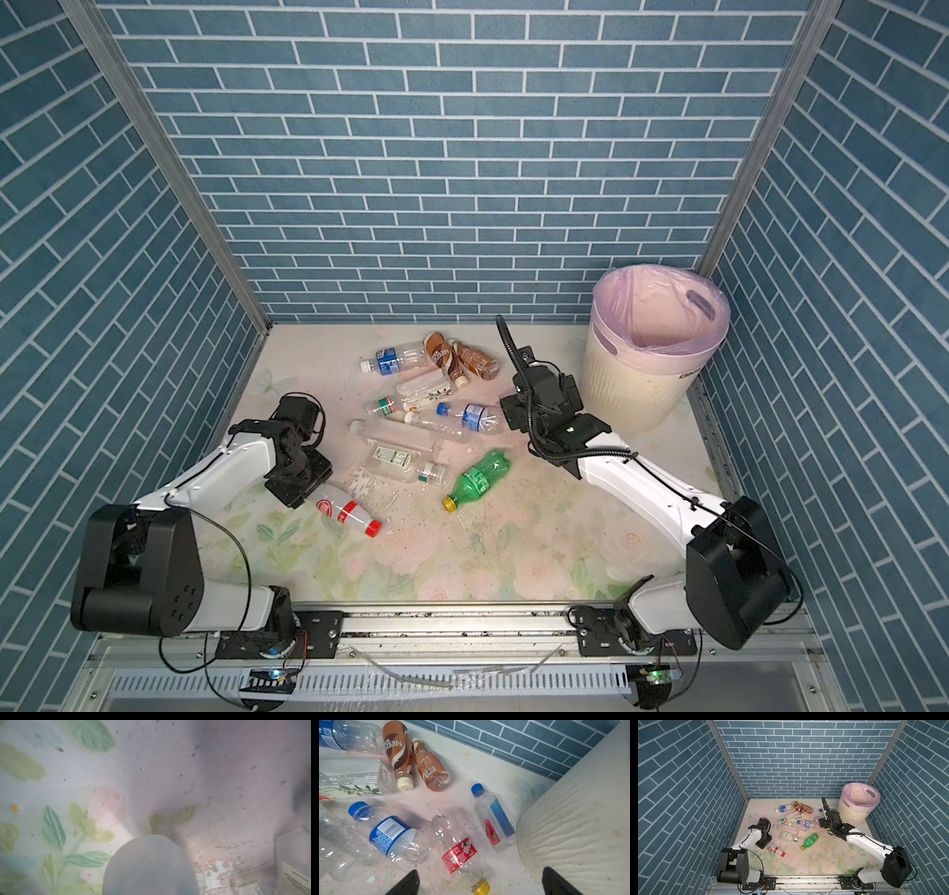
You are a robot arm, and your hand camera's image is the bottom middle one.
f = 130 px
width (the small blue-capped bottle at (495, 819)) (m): 0.063
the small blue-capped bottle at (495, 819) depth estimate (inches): 11.2
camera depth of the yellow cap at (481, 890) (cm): 21.4
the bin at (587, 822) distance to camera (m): 0.176
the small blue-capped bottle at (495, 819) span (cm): 16.2
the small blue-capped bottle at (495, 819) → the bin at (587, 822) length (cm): 15.9
